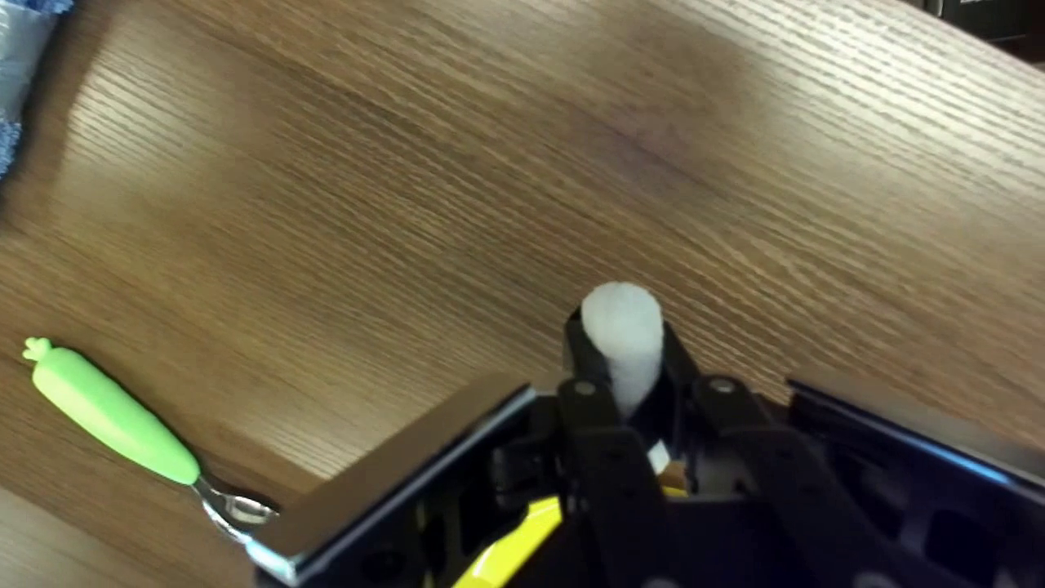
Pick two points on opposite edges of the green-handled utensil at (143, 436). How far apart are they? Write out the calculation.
Real span ≈ 2.1 cm
Opposite edges: (127, 458), (158, 418)
Span in the image = sqrt((158 - 127)^2 + (458 - 418)^2) = 51 px
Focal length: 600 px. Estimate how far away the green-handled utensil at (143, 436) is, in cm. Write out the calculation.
Depth = focal length * real span / span in the image = 600 * 2.1 / 51 = 24.7 cm
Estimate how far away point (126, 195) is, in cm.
25.0
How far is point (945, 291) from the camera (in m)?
0.211
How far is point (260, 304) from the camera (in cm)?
25.5
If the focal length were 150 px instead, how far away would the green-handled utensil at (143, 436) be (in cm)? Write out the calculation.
Depth = focal length * real span / span in the image = 150 * 2.1 / 51 = 6.2 cm
